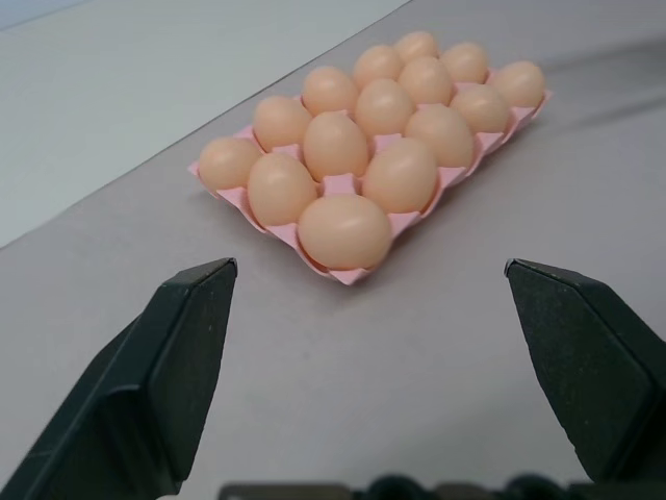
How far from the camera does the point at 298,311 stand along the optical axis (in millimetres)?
212

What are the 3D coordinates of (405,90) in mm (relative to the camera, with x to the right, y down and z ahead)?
(50, -111, 281)

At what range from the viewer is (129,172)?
303 millimetres

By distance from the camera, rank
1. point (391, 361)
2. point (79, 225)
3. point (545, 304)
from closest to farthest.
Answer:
point (545, 304), point (391, 361), point (79, 225)

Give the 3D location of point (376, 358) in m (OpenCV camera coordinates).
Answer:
(0.021, 0.050, 0.192)

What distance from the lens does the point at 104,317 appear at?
218 mm

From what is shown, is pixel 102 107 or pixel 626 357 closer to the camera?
pixel 626 357

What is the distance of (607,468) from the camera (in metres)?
0.07

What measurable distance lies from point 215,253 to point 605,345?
0.21 metres

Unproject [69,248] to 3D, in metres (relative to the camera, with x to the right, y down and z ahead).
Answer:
(-0.165, -0.002, 0.255)

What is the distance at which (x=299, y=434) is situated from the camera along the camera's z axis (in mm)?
172

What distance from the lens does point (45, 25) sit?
1.701 feet

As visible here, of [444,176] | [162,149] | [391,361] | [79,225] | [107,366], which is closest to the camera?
[107,366]

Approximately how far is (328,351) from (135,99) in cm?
30.5

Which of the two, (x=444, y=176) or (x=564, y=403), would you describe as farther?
(x=444, y=176)

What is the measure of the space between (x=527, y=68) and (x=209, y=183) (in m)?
0.23

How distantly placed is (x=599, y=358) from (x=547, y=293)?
2.0 centimetres

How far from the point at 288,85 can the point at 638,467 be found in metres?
0.37

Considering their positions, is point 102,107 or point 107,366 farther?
point 102,107

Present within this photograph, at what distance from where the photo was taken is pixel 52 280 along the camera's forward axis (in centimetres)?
23.8

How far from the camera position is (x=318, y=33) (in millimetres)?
442

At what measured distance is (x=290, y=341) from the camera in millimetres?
201

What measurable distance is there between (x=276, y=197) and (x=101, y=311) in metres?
0.11
